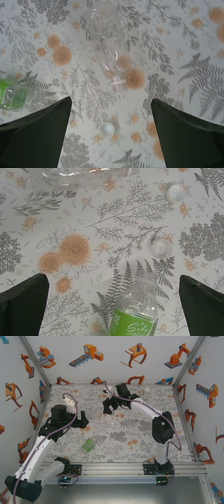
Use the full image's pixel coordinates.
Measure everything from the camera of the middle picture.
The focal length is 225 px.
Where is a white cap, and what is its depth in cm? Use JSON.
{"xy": [176, 193], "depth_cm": 37.8}
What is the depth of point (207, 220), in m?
0.396
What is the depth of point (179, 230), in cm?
38.3
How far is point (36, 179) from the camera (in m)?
0.341
